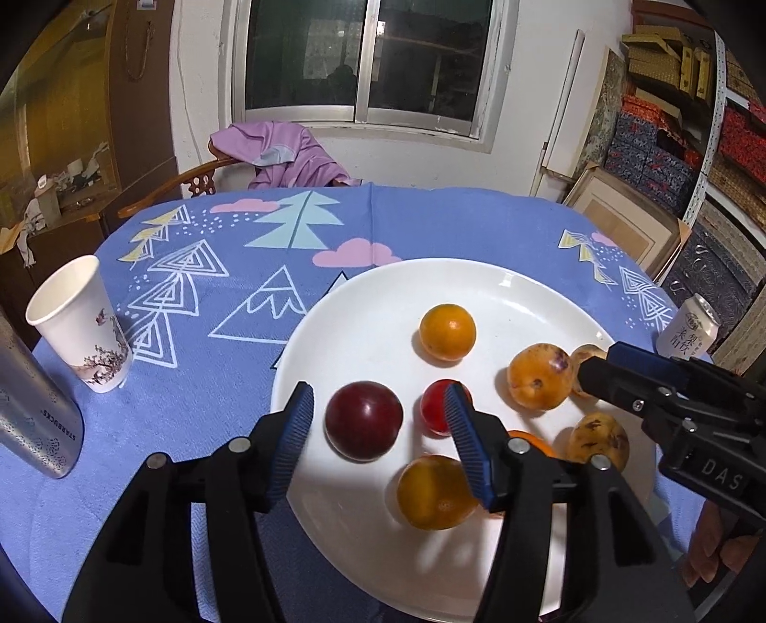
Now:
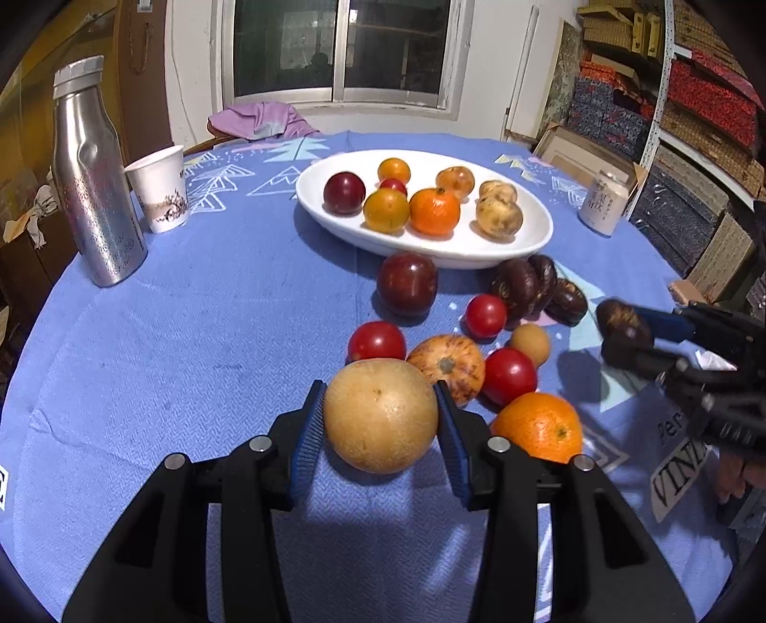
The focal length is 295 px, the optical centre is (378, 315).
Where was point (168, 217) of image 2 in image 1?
[98, 380]
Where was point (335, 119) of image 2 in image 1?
[355, 143]
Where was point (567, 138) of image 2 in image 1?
[606, 181]
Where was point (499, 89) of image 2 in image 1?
[538, 121]
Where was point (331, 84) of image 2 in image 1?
[353, 102]
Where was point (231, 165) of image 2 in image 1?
[203, 242]
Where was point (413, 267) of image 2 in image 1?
out of view
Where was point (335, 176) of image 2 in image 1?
[346, 402]
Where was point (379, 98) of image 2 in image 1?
[407, 121]
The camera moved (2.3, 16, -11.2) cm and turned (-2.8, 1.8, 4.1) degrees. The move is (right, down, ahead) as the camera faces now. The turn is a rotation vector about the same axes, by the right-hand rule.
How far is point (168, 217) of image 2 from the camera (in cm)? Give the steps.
Match in image 1: (98, 380)
Lens distortion: too large to triangulate
Depth ≈ 24.4 cm
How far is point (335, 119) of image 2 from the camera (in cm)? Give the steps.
Match in image 1: (355, 143)
Lens distortion: too large to triangulate
Depth ≈ 112.3 cm
